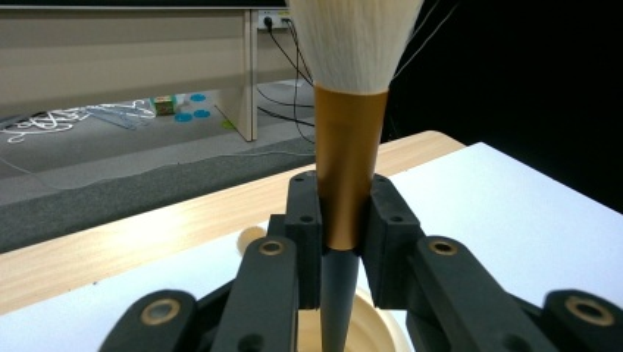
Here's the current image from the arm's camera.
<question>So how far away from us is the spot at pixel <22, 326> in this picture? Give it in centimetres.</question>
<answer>about 24.4 cm</answer>
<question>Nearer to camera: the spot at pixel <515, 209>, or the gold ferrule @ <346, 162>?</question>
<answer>the gold ferrule @ <346, 162></answer>
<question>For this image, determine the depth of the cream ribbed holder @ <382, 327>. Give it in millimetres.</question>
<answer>about 170 mm</answer>
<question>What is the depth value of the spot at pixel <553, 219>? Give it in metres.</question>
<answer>about 0.413 m</answer>
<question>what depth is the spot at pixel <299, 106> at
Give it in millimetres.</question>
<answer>about 2114 mm</answer>
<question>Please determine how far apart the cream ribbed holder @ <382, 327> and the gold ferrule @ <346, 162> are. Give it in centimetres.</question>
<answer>about 12.5 cm</answer>
